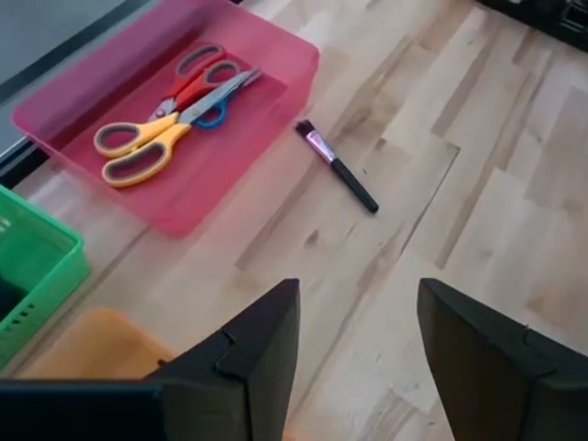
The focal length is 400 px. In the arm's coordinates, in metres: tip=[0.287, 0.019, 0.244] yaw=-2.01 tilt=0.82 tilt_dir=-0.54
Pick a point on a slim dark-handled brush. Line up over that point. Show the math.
Slim dark-handled brush: pixel (304, 128)
Spot straight below the gripper: (305, 381)
Gap right in the image ≈ -0.010 m
Gap up in the image ≈ 0.270 m
Image right, in the arm's axes = (cos(yaw), sin(yaw)) = (cos(-2.01), sin(-2.01)) = (-0.425, -0.905)
Image up, in the arm's axes = (-sin(yaw), cos(yaw)) = (0.905, -0.425)
Move = gap right × image right + gap up × image up = -0.010 × (-0.425, -0.905) + 0.270 × (0.905, -0.425) = (0.249, -0.106) m
Target = tip + move = (0.287, 0.019) + (0.249, -0.106) = (0.536, -0.087) m
Length of the move = √(0.249² + (-0.106)²) = 0.271 m
Lined up before moving (within 0.02 m)? 0.271 ≥ 0.02, so no
